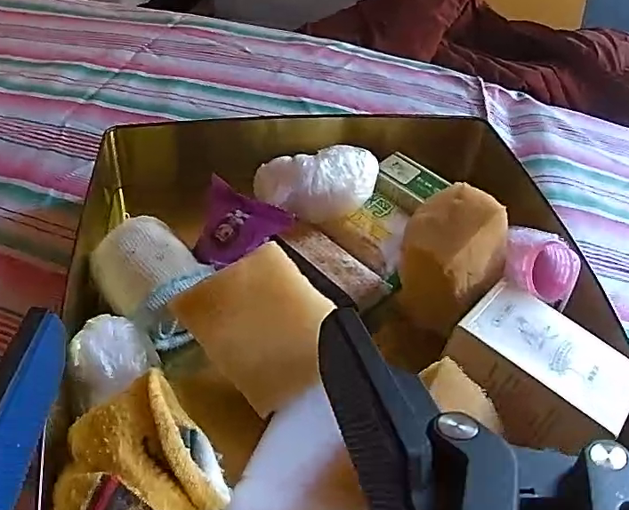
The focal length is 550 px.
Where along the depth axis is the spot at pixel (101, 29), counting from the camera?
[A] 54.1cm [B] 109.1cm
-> A
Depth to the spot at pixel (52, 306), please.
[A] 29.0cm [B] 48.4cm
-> A
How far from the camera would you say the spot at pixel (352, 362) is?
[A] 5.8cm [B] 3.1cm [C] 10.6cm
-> C
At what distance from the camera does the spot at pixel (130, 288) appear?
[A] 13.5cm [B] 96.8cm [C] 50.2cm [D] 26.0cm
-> D
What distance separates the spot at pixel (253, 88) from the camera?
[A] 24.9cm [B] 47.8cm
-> B
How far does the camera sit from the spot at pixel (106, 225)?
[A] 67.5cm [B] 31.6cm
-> B
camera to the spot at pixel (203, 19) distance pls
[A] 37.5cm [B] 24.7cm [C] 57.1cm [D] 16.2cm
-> C
